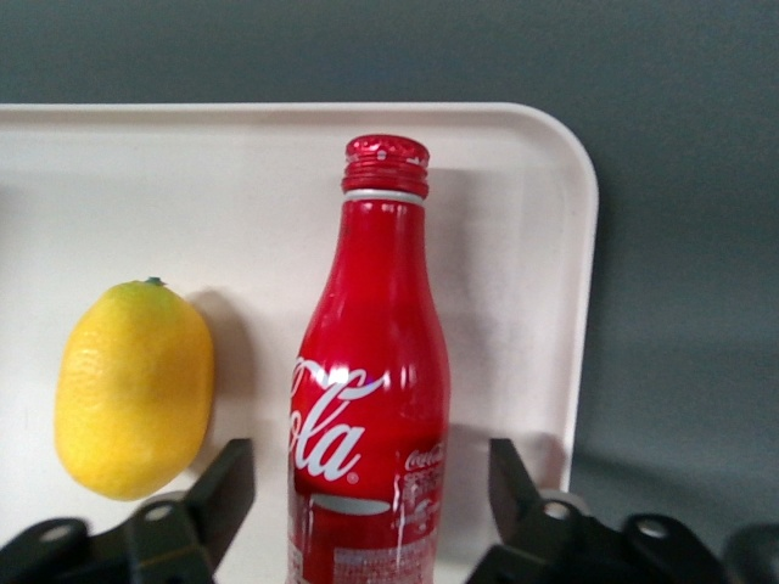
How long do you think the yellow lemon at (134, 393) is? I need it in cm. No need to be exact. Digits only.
8
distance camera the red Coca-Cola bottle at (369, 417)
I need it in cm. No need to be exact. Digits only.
14
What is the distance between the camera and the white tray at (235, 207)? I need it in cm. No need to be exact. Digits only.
21
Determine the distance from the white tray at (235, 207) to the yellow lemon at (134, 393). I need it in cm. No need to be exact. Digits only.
9
